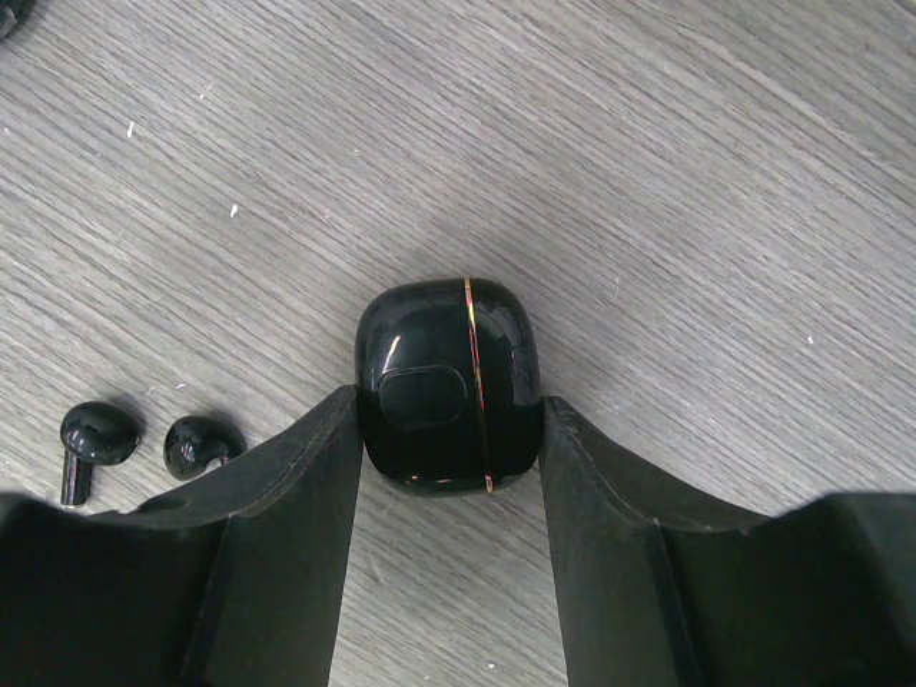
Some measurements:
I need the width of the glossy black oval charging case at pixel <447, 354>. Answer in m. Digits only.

0.043

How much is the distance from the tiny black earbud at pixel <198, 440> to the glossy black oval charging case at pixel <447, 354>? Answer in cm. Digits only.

6.8

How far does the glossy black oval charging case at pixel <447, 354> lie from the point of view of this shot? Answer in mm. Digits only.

129

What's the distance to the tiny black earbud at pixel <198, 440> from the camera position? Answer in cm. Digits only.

14.2

